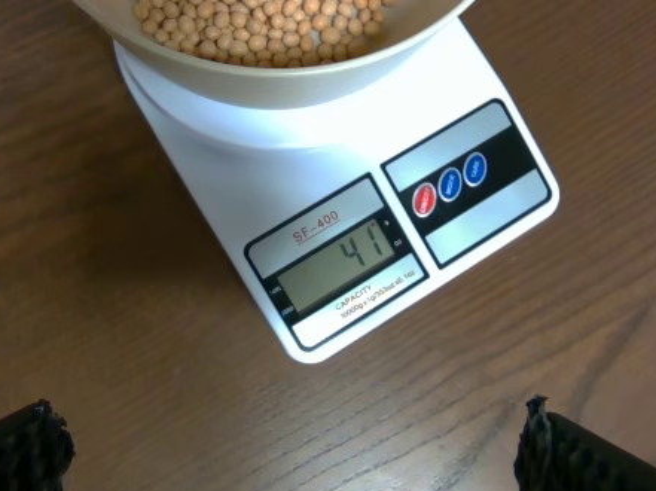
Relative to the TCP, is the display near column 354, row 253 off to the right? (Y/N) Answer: Y
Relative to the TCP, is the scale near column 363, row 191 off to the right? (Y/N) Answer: Y
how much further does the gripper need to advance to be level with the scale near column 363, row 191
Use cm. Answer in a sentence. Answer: To be level with the scale near column 363, row 191, the gripper must still advance 13.9 centimeters.
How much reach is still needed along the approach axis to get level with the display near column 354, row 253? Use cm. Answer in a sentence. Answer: Along the tool axis, the display near column 354, row 253 sits beyond the tool tip by 12.6 centimeters.
